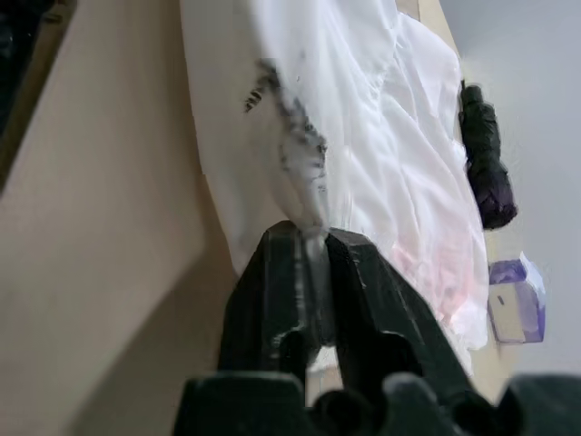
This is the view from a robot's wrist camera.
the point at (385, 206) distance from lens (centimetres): 17.8
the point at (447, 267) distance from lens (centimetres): 24.0
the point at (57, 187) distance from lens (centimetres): 8.1
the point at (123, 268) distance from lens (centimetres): 8.9
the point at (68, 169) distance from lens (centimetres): 8.3
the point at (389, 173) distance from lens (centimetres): 18.5
